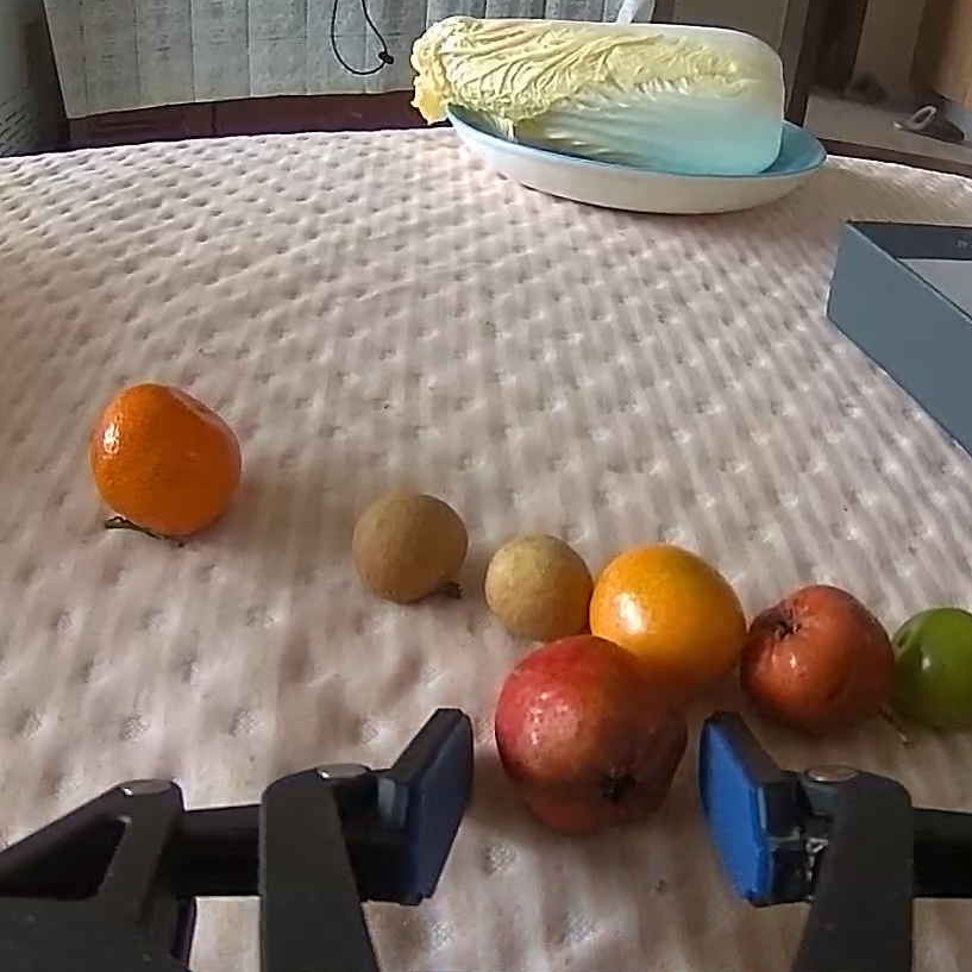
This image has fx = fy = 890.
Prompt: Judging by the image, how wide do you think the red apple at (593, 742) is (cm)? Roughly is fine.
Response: Around 3cm across.

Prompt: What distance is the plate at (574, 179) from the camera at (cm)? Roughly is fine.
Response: Roughly 39cm from the viewpoint.

